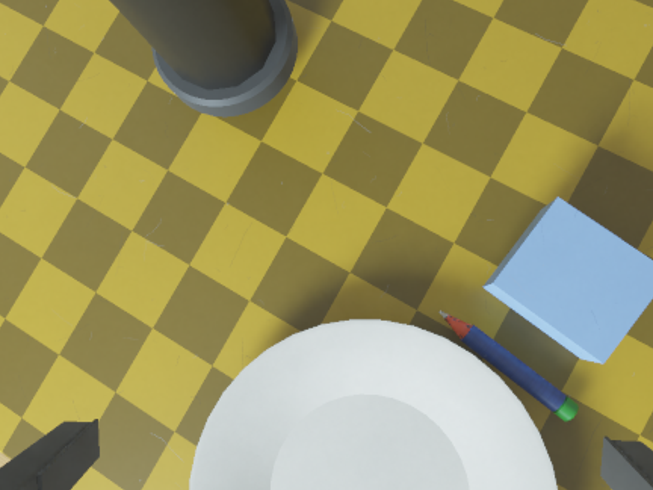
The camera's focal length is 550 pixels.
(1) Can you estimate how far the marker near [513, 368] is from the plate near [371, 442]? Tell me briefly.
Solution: I get 8.8 cm.
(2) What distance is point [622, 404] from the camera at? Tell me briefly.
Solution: It's about 29.6 cm away.
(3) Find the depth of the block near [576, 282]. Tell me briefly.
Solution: Roughly 27.6 cm from the viewpoint.
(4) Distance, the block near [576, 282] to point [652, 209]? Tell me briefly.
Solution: Roughly 7.6 cm.
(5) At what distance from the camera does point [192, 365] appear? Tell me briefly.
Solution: The depth is 32.9 cm.
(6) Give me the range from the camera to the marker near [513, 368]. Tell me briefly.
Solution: 29.5 cm.
